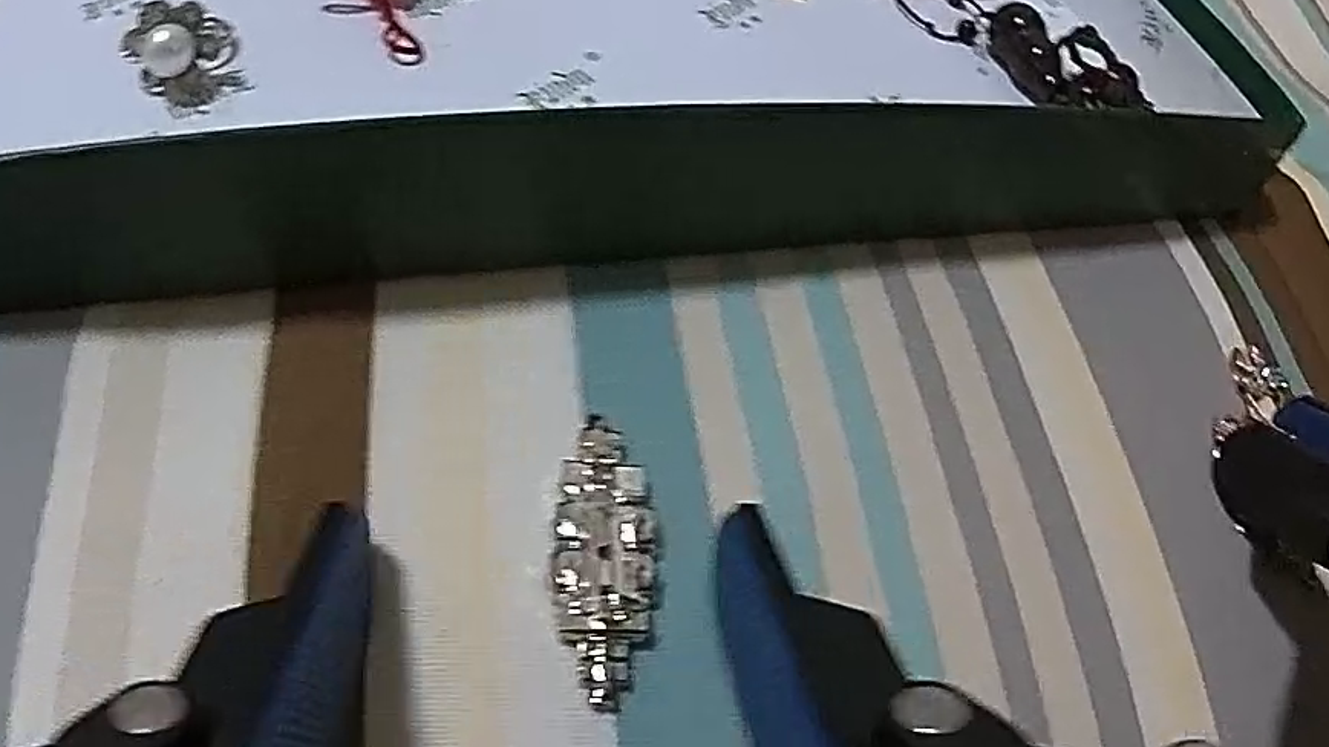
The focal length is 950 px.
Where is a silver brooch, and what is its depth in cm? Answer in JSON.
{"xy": [600, 515], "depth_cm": 13.1}
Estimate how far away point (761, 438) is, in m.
0.15
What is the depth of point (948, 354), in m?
0.16
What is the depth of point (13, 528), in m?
0.12
